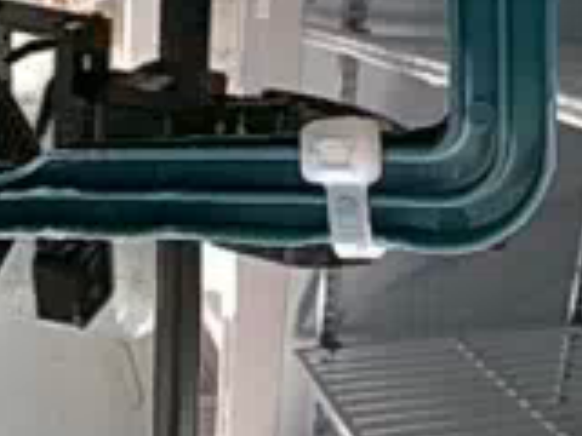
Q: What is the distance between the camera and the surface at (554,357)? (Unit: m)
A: 0.746 m
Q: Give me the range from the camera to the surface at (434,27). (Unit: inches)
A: 25.5 in
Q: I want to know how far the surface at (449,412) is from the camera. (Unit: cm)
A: 64.4 cm
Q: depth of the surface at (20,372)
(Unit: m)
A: 0.738 m
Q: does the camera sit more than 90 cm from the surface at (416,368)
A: no
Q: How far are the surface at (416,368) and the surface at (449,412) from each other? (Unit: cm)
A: 7.2 cm
